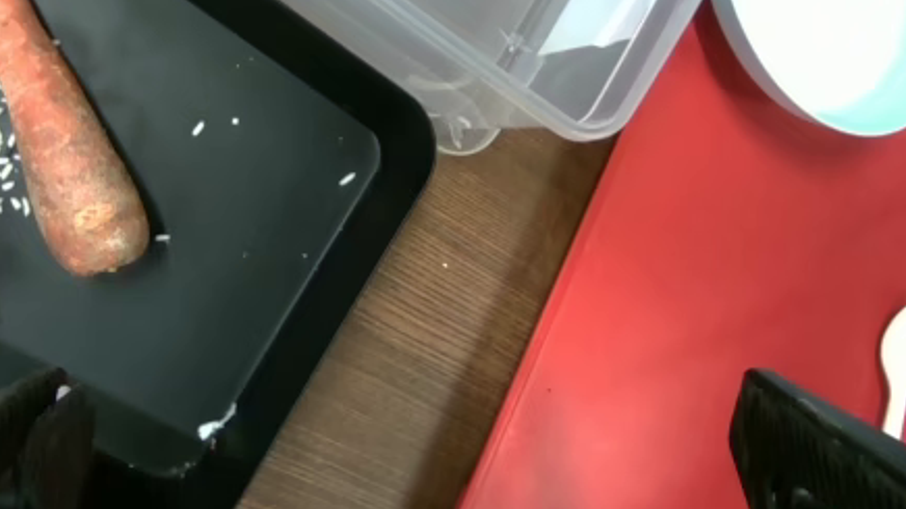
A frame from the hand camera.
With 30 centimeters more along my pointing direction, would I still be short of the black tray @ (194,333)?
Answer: No
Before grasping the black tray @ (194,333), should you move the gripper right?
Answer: No
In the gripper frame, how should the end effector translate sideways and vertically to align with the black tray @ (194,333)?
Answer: Left: 8.6 centimeters; down: 10.8 centimeters
